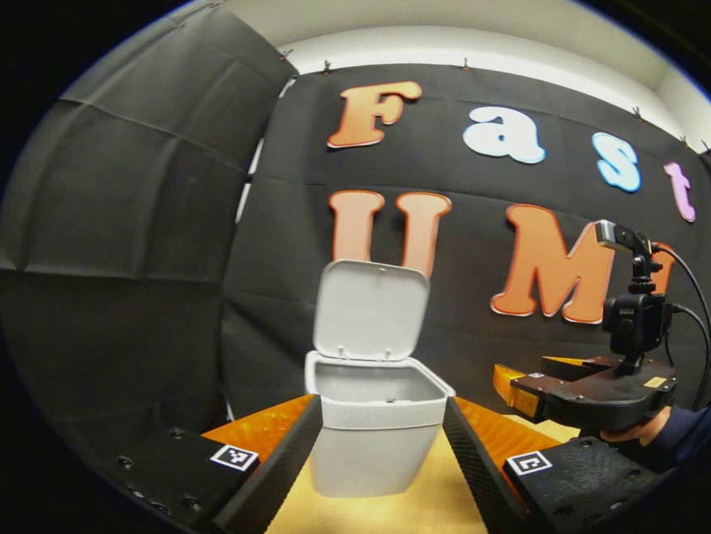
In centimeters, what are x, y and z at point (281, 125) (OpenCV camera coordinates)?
(-29.6, -61.0, 84.3)

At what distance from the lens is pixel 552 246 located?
54.3cm

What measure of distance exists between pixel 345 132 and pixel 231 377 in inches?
41.12

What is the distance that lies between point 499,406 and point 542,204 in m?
0.694

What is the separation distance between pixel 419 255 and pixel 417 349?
0.968 ft

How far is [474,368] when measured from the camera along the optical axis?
24.83 inches

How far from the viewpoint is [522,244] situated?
0.574m

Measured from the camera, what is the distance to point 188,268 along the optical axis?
651mm

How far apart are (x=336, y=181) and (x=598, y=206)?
0.814m

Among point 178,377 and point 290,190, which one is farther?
point 290,190

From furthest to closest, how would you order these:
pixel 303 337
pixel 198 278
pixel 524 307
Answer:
pixel 303 337 → pixel 198 278 → pixel 524 307

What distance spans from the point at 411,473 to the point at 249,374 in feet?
2.199

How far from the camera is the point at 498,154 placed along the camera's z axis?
2.014ft

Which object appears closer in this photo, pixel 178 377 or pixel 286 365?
pixel 178 377

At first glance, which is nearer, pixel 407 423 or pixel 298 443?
pixel 298 443

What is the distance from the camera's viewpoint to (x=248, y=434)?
0.089 meters

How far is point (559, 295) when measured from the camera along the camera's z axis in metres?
0.540

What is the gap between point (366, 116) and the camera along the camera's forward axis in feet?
2.536

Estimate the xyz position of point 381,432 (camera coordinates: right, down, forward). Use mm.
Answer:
(29, 258, 295)

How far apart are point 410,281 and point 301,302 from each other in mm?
410

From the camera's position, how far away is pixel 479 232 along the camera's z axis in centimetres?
61.7

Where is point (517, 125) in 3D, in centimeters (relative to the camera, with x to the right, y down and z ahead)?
(48.4, -51.3, 58.9)

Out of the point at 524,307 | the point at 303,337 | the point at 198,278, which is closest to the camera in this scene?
the point at 524,307
